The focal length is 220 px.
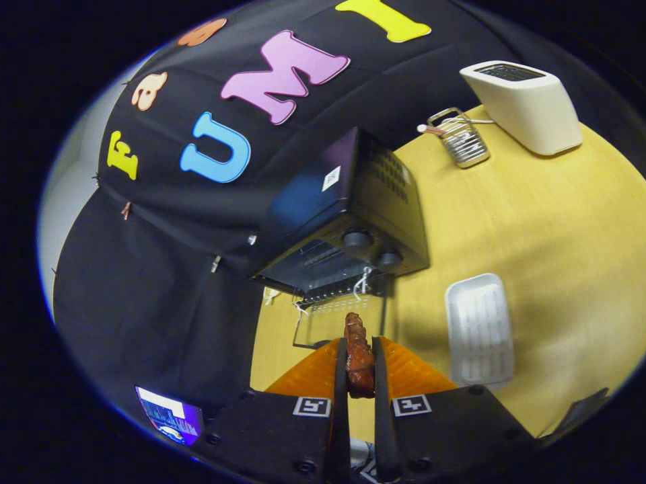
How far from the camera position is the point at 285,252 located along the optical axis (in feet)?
1.02

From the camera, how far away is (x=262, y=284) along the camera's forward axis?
455 millimetres

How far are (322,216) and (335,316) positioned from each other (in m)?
0.29

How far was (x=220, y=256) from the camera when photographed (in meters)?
1.16

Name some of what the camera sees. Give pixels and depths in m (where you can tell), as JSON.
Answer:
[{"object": "pale ridged tray", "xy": [479, 333], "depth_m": 0.208}, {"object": "toaster oven", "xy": [342, 221], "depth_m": 0.243}, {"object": "wooden table", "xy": [581, 228]}]

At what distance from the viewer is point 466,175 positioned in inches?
12.98

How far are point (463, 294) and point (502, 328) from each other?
7.9 cm

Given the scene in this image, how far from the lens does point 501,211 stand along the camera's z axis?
25.1 cm

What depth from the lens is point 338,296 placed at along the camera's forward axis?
45.9 cm

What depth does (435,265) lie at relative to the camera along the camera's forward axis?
31.5 centimetres

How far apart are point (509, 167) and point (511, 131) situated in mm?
99

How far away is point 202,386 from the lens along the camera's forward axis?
2.459ft

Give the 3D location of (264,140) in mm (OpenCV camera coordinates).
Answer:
(-217, -407, 680)

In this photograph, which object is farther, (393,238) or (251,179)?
(251,179)

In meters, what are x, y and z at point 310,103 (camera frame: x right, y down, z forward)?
(-0.060, -0.492, 0.553)

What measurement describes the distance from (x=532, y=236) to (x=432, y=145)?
36.2 centimetres

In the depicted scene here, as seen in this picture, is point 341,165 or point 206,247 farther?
point 206,247

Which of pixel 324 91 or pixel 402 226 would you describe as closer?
pixel 402 226
